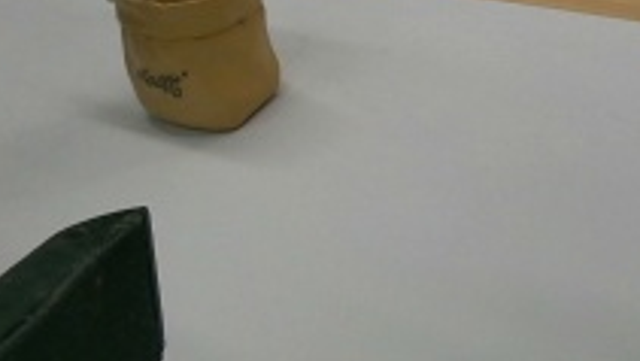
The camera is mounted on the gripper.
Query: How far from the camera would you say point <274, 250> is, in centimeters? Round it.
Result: 29cm
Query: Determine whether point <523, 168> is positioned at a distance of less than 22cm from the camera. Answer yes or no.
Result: No
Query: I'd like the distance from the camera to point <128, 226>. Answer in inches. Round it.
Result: 3in
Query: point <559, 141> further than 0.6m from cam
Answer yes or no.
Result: No
